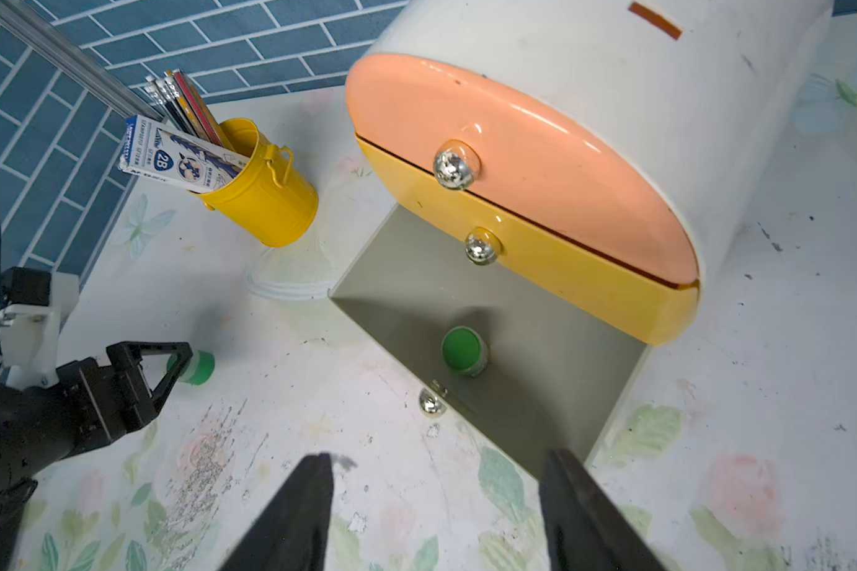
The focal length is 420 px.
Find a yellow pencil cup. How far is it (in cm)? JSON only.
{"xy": [267, 199], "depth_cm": 44.9}
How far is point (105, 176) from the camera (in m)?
0.703
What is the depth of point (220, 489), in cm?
40.3
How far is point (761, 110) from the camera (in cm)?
17.7
